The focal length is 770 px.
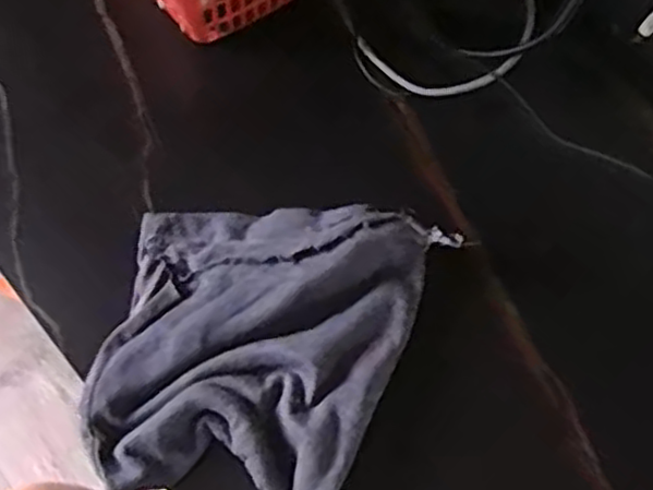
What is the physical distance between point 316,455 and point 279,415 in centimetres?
3.0

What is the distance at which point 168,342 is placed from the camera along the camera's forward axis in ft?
1.40

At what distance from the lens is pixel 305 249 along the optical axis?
17.11 inches

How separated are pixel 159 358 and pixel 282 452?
0.277ft

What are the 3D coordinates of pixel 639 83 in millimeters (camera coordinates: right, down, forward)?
(195, -101, 481)

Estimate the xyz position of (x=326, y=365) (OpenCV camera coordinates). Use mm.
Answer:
(0, 64, 419)

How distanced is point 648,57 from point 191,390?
338 millimetres

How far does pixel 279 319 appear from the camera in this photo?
43.0 cm

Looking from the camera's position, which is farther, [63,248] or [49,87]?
[63,248]

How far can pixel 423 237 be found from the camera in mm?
436

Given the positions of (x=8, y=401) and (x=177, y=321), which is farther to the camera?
(x=8, y=401)

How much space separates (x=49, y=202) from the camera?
0.68 m

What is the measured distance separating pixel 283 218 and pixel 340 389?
10.6cm

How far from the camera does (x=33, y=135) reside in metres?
0.65

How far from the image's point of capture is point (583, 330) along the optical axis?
0.53 metres

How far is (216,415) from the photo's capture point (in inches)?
16.31

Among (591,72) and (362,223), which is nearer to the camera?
(362,223)

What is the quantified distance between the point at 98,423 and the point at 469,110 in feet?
0.95

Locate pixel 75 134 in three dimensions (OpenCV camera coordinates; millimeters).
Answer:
(-219, -96, 663)

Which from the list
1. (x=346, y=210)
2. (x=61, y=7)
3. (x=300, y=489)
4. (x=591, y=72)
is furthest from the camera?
(x=61, y=7)

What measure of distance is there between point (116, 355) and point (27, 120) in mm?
305

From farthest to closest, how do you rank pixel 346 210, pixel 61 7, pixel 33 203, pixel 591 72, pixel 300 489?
pixel 33 203 > pixel 61 7 > pixel 591 72 > pixel 346 210 > pixel 300 489

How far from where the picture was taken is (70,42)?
626 mm
